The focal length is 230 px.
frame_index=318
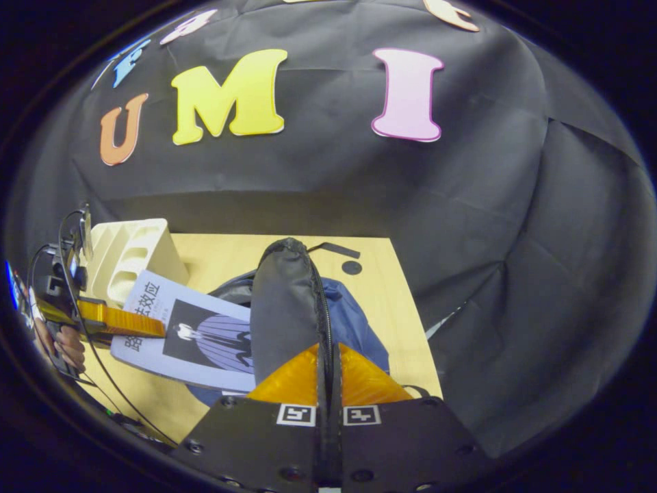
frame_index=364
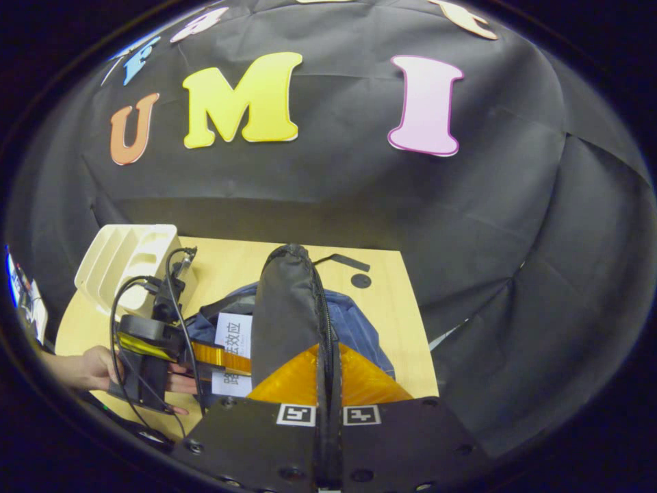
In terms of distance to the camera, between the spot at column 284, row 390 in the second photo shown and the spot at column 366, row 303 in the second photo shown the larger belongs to the spot at column 366, row 303 in the second photo shown.
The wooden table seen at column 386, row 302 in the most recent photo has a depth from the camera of 55.3 centimeters.
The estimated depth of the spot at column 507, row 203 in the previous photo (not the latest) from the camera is 52.6 centimeters.
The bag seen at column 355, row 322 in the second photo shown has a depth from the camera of 43.6 centimeters.
